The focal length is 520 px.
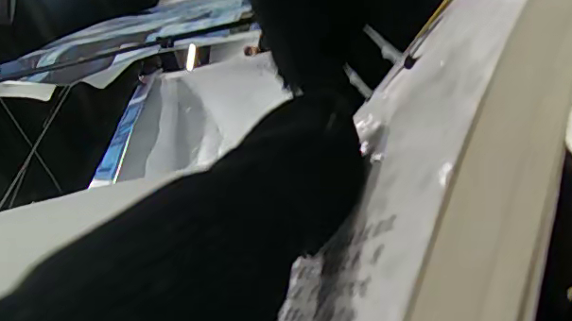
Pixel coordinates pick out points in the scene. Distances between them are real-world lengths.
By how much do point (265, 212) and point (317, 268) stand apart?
2.2cm

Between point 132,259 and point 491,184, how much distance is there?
4.8cm

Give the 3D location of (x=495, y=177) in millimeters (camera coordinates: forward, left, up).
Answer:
(69, -29, -2)

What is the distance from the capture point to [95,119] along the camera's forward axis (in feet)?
16.60

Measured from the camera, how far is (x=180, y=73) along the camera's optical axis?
11.260ft

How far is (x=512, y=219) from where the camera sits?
6.6 centimetres

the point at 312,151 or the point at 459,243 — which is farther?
the point at 312,151

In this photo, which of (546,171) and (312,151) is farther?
(312,151)

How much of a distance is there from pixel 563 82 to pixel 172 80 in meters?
3.40

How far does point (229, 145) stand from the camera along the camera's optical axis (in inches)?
100.61

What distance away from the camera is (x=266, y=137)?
0.09 metres

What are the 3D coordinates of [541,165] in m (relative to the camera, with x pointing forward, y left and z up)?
(0.069, -0.036, 0.000)

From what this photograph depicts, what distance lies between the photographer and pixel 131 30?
1974 millimetres

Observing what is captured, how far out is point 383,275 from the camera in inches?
2.87

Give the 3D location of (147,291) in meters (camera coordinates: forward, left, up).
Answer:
(0.067, 0.017, -0.016)

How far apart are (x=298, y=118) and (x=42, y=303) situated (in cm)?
4.9

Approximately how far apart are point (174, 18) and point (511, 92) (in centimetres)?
207.1

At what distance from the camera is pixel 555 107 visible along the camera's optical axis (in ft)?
0.24

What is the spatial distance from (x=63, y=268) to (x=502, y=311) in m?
0.06

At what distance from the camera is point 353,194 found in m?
0.10
